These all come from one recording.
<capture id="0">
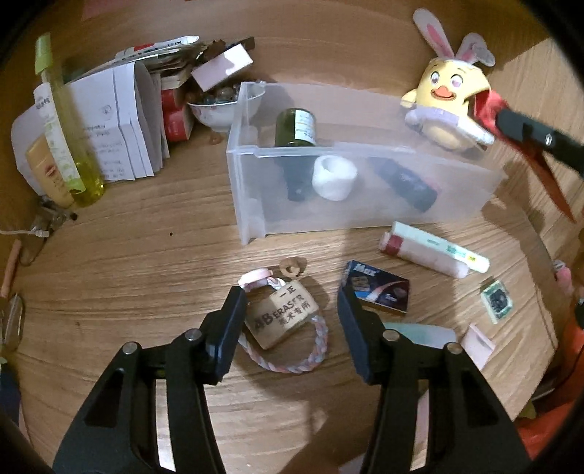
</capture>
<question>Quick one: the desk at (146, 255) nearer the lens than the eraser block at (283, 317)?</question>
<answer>no</answer>
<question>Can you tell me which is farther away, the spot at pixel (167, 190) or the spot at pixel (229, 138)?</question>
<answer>the spot at pixel (167, 190)</answer>
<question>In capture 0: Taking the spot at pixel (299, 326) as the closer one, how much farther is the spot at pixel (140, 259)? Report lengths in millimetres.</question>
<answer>roughly 25 mm</answer>
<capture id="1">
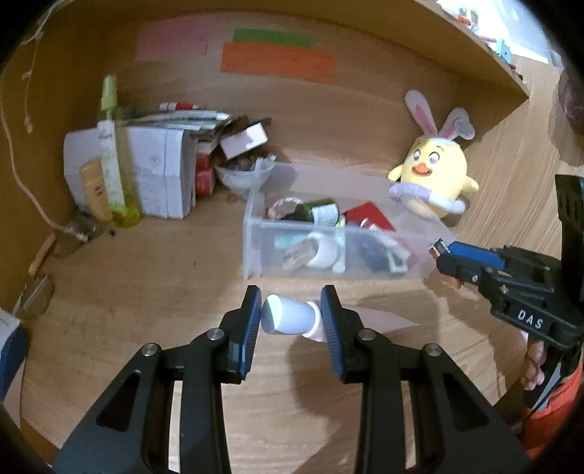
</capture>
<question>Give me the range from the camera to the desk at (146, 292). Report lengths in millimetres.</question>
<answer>roughly 196 mm</answer>
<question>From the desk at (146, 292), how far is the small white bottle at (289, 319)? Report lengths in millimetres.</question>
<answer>roughly 183 mm</answer>
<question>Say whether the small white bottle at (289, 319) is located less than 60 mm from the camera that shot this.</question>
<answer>no</answer>
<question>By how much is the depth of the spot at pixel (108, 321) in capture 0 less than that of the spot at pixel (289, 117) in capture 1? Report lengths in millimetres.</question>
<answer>273 mm</answer>
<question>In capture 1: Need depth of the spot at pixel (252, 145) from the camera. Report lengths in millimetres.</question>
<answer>roughly 336 mm</answer>
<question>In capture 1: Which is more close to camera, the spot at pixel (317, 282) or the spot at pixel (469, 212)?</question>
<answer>the spot at pixel (317, 282)</answer>
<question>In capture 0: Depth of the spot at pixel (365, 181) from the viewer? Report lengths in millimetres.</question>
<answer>roughly 135 mm</answer>
